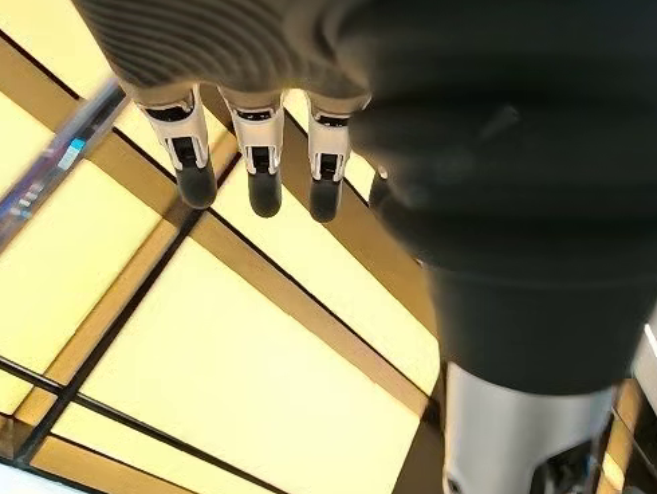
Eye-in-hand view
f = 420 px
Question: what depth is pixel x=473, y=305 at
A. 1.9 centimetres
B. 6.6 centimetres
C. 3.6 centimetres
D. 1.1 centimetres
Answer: B.

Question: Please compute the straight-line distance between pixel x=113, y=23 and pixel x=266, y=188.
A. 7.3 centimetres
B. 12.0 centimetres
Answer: B.

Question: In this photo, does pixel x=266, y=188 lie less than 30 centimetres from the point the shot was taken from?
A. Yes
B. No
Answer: A.

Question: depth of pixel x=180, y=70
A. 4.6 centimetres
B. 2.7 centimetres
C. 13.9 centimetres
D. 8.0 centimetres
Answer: D.

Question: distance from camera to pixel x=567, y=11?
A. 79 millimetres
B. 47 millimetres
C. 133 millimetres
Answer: B.

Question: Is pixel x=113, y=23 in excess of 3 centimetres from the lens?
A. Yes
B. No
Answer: A.

